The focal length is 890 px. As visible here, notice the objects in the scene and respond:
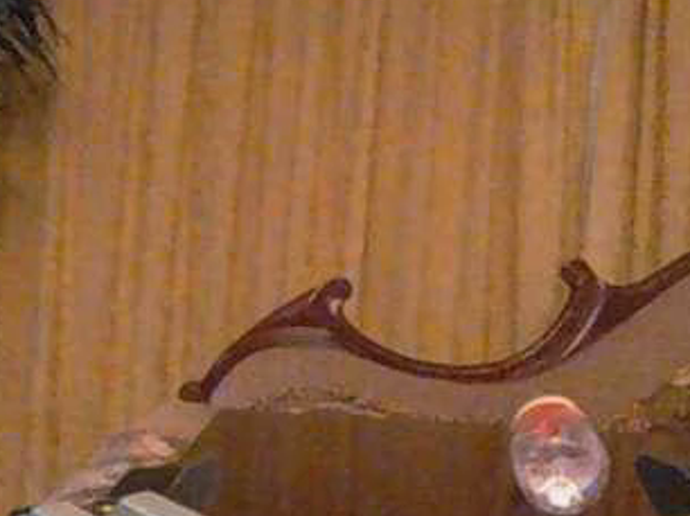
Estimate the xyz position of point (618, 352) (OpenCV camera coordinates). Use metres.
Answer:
(0.633, 0.219, 2.028)

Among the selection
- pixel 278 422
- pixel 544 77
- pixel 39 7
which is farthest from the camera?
pixel 544 77

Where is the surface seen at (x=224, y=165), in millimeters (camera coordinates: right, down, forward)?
(-345, -265, 2573)

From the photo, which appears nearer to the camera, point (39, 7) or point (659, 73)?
point (39, 7)

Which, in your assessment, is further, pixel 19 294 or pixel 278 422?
pixel 19 294

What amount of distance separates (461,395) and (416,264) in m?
0.691

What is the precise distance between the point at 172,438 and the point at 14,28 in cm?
113.6

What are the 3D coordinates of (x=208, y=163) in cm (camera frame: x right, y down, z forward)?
(-39.0, -27.2, 257.3)

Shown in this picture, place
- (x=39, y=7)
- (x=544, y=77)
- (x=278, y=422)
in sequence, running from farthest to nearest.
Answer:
(x=544, y=77) → (x=39, y=7) → (x=278, y=422)

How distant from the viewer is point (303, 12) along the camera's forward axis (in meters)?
2.561

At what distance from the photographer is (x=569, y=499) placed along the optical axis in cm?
58.0

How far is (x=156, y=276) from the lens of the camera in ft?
8.484

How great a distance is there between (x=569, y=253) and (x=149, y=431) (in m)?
1.406

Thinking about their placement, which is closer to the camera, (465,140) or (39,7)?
(39,7)

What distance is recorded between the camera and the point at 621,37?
2571mm

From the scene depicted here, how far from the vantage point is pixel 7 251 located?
8.376ft

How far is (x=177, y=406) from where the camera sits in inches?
78.41

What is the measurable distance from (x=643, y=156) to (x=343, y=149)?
2.883 feet

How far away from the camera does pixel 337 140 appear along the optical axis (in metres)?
2.569

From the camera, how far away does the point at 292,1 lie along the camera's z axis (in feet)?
8.400

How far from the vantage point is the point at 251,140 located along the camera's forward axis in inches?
101.17

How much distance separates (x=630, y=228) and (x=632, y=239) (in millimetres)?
34

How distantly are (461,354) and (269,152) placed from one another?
2.665 ft
